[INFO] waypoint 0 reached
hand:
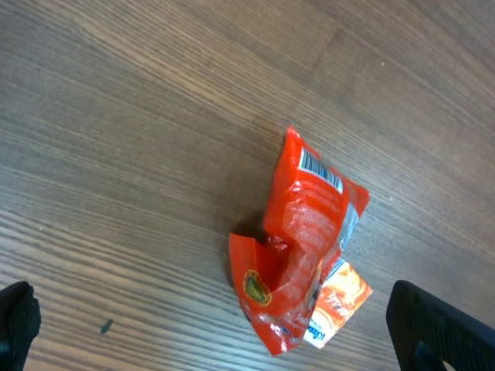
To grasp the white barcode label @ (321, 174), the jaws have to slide right.
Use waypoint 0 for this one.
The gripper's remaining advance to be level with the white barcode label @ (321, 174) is 15.6 cm.
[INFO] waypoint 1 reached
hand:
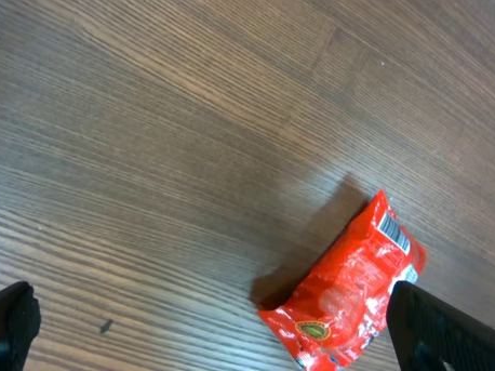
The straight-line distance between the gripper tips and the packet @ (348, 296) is 23.6 cm.
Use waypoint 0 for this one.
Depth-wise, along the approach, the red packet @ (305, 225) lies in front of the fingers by 13.0 cm.
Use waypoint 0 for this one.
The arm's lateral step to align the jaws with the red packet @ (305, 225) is 6.2 cm to the right.
